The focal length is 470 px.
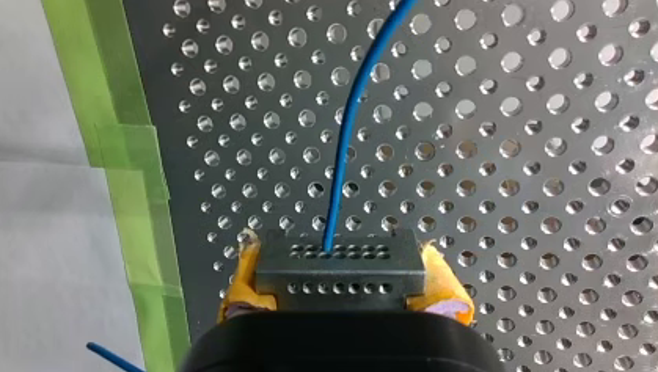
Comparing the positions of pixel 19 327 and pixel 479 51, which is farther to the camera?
pixel 19 327

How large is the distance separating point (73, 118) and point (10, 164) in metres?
0.069

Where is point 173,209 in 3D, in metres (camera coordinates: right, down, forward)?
(-0.095, 0.015, 0.291)

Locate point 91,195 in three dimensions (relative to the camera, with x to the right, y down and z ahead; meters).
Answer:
(-0.152, 0.006, 0.305)

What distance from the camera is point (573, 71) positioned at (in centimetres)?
21.1

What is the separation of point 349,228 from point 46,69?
20.0 cm

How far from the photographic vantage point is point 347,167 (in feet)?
0.828

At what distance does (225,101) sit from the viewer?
258 millimetres

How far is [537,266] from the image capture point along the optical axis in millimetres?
245

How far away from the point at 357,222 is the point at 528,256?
9.2 cm

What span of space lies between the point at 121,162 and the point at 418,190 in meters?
0.178

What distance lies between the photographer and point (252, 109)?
10.08 inches

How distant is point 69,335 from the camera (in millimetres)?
365

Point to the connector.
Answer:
(339, 272)

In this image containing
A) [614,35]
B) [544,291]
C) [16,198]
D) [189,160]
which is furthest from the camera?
[16,198]

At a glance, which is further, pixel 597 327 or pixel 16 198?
pixel 16 198

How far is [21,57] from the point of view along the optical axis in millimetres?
283

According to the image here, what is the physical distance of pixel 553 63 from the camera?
8.42 inches
